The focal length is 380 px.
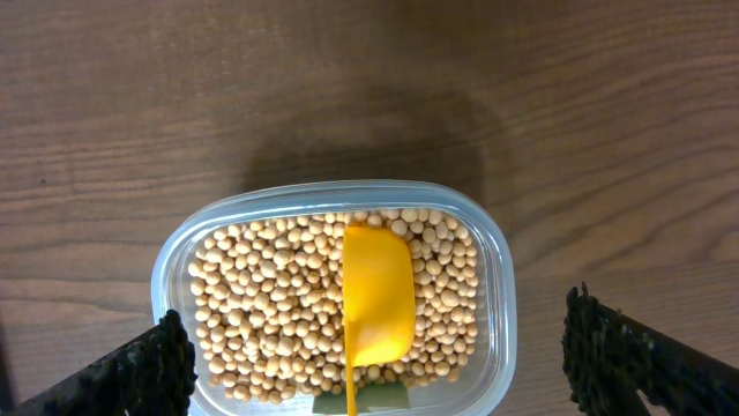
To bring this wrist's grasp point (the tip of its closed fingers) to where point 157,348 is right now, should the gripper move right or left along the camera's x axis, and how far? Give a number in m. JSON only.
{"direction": "left", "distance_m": 0.045}

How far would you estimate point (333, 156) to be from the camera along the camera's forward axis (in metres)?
0.228

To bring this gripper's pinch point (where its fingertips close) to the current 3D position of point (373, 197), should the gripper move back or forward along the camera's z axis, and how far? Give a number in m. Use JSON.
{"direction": "forward", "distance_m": 0.067}

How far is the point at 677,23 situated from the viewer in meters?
0.215

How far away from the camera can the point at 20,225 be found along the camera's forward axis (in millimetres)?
237

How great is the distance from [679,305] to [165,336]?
291 mm

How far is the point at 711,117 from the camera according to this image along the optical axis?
221mm

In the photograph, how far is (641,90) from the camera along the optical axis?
220 mm

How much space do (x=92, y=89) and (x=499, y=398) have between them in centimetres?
28.1

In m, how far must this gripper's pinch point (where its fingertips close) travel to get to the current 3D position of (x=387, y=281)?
0.072

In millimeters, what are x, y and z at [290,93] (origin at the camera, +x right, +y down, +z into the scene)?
(-45, -67, 223)

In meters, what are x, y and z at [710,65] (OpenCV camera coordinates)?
(0.201, -0.082, 0.217)

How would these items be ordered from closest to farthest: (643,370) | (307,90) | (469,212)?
(643,370) → (469,212) → (307,90)

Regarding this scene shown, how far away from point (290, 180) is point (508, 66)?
147 millimetres

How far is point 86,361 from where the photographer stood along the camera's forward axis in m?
0.250

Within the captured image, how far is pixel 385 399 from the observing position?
7.28 inches

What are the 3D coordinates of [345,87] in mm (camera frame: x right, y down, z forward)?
(-12, -70, 222)

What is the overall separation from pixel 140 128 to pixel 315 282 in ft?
0.489

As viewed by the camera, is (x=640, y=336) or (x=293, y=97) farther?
(x=293, y=97)

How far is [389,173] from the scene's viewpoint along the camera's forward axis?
9.00 inches

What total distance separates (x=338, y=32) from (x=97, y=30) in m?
0.144

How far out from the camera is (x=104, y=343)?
248 mm

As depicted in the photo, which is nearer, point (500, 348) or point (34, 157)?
point (500, 348)

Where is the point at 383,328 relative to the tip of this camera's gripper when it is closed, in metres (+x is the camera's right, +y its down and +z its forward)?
(0.008, 0.019, 0.069)

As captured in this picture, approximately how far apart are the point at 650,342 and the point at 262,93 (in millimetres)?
213

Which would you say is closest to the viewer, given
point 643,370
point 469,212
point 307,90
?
point 643,370

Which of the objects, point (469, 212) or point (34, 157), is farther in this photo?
point (34, 157)
